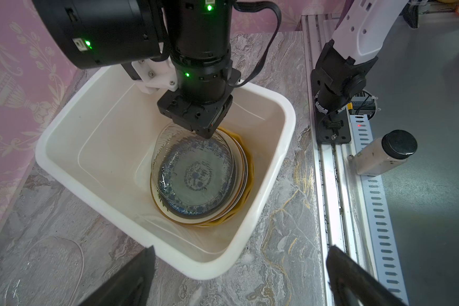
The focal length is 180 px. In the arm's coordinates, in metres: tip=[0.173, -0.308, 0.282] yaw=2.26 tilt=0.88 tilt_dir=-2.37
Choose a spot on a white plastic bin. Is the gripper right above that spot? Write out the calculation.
White plastic bin: at (287, 109)
Spot straight below the gripper: (255, 242)
Error right in the image: about 0.054 m
Error up in the image: about 0.152 m
Image right, in the arm's axes = (cos(yaw), sin(yaw)) = (cos(2.26), sin(2.26)) = (-0.636, 0.772)
Image up, in the arm's axes = (-sin(yaw), cos(yaw)) = (-0.772, -0.636)
Move = error right * image right + error up * image up = 0.054 * (-0.636, 0.772) + 0.152 * (-0.772, -0.636) = (-0.152, -0.055) m
Target = tip + move = (0.173, -0.308) + (-0.152, -0.055) = (0.021, -0.363) m
Distance to move = sqrt((-0.152)^2 + (-0.055)^2) = 0.162 m
Lined up (within 0.02 m)? 0.162 >= 0.02, so no
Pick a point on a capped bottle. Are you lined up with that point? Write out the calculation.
Capped bottle: at (383, 156)
Spot straight below the gripper: (255, 242)
Error right in the image: about 0.216 m
Error up in the image: about 0.121 m
Image right, in the arm's axes = (cos(yaw), sin(yaw)) = (cos(2.26), sin(2.26)) = (-0.636, 0.772)
Image up, in the arm's axes = (-sin(yaw), cos(yaw)) = (-0.772, -0.636)
Move = error right * image right + error up * image up = 0.216 * (-0.636, 0.772) + 0.121 * (-0.772, -0.636) = (-0.231, 0.090) m
Target = tip + move = (0.173, -0.308) + (-0.231, 0.090) = (-0.058, -0.218) m
Distance to move = sqrt((-0.231)^2 + 0.090^2) = 0.248 m
Lined up (within 0.02 m)? 0.248 >= 0.02, so no
